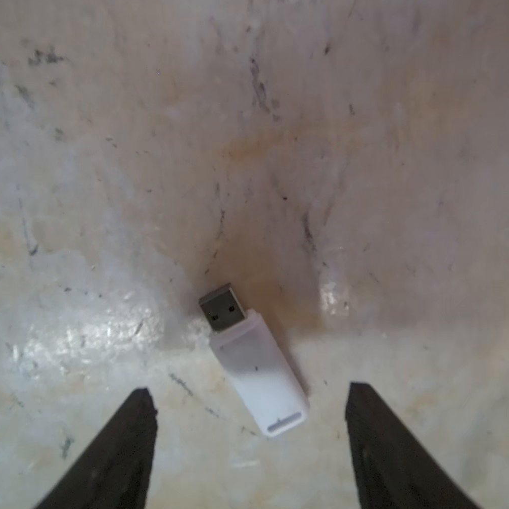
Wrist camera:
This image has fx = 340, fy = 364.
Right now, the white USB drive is 21 mm from the gripper tips.
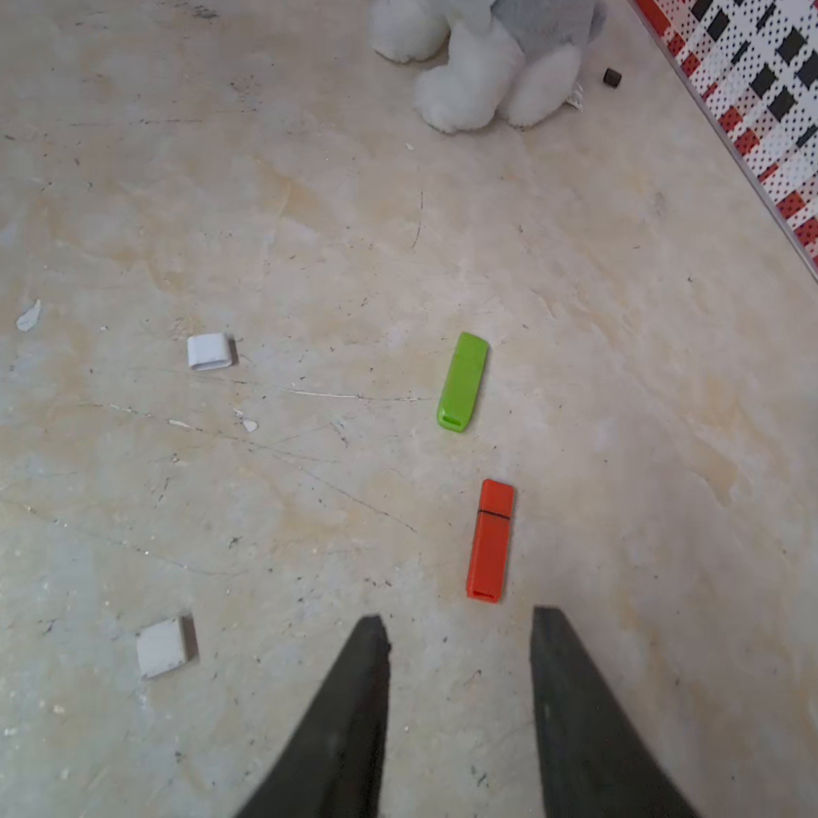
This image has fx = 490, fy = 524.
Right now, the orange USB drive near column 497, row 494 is 169 mm from the gripper tips.
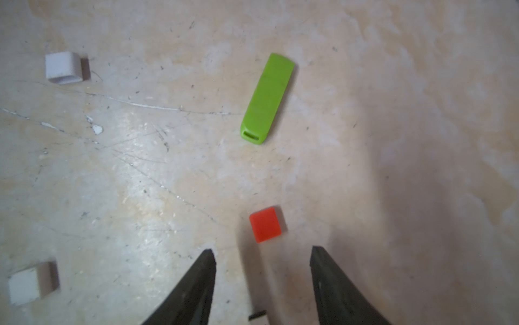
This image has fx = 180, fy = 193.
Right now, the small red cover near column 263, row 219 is 27 mm from the gripper tips.
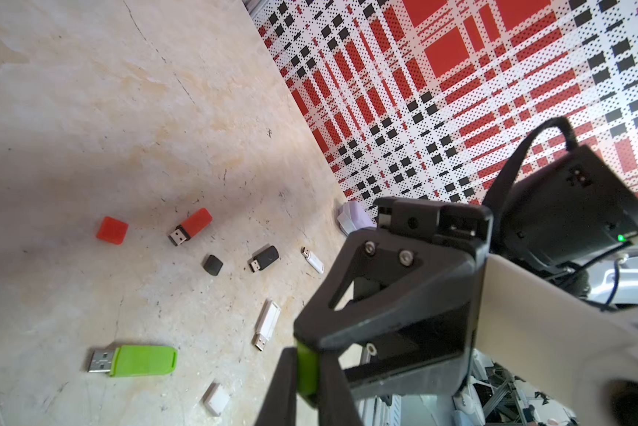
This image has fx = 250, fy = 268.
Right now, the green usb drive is 159 mm from the gripper tips.
